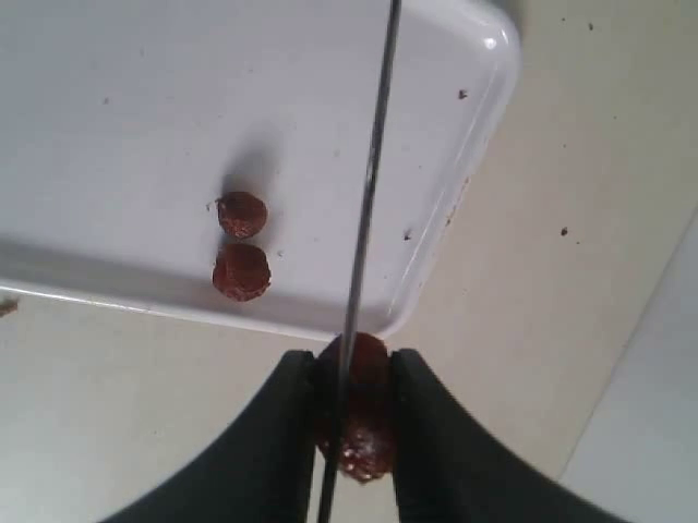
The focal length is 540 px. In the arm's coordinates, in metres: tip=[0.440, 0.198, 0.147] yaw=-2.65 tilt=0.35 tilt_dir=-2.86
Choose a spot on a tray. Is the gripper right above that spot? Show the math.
Tray: pixel (144, 108)
Going straight down, the gripper lands at: (354, 391)
Error right in the picture ≈ -0.036 m
Error up in the picture ≈ 0.034 m
Picture right, in the arm's axes = (cos(yaw), sin(yaw)) = (cos(-2.65), sin(-2.65)) = (-0.882, -0.472)
Picture up, in the arm's axes = (-sin(yaw), cos(yaw)) = (0.472, -0.882)
Move = error right × picture right + error up × picture up = -0.036 × (-0.882, -0.472) + 0.034 × (0.472, -0.882) = (0.048, -0.013) m
New position = tip + move = (0.440, 0.198) + (0.048, -0.013) = (0.488, 0.185) m
Distance to move = √(0.048² + (-0.013)²) = 0.050 m
Lined up (within 0.02 m)? 0.050 ≥ 0.02, so no
